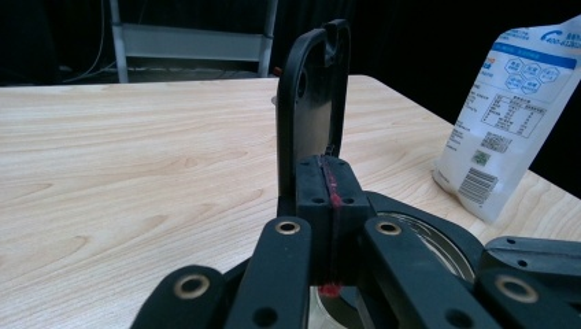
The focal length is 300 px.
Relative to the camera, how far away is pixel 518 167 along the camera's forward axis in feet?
0.866

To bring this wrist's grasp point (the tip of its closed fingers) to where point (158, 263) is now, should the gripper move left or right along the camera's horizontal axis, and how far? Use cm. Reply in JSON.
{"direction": "left", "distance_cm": 9.6}

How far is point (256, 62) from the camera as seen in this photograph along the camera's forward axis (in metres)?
1.704

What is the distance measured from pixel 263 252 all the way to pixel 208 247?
0.159 meters

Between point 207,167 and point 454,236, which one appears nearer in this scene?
point 454,236

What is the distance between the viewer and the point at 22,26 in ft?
3.661

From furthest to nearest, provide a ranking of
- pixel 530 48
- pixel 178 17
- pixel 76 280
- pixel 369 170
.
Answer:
pixel 178 17 > pixel 369 170 > pixel 530 48 > pixel 76 280

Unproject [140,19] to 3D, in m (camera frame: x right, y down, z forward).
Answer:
(-0.687, -0.666, 1.359)

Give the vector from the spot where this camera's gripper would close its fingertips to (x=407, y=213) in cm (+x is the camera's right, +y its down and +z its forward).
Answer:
(5.0, 1.8, 3.8)

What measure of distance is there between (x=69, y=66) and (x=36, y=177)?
5.236 ft

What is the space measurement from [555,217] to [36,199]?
0.496 m

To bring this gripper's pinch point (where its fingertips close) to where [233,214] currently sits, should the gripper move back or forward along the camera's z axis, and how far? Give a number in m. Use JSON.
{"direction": "forward", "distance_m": 0.125}

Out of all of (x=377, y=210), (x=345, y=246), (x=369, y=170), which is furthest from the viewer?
(x=369, y=170)

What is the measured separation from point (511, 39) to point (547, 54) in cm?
3.0

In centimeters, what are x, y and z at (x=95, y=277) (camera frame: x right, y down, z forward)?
(-11.6, 6.8, 17.6)

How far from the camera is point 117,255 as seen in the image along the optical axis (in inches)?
7.47

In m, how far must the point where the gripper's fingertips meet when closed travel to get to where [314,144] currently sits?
0.038

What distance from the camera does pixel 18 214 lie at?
199mm

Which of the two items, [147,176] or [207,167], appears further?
[207,167]

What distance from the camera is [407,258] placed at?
0.201 ft

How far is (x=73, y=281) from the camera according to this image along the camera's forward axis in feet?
0.563

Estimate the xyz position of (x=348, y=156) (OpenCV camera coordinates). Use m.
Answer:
(0.068, -0.008, 0.340)

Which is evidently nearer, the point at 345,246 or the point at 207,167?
the point at 345,246

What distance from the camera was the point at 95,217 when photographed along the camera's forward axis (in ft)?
0.685

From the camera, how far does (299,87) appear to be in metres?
0.098

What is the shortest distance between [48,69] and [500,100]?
151.4 centimetres

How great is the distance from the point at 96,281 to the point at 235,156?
0.157m
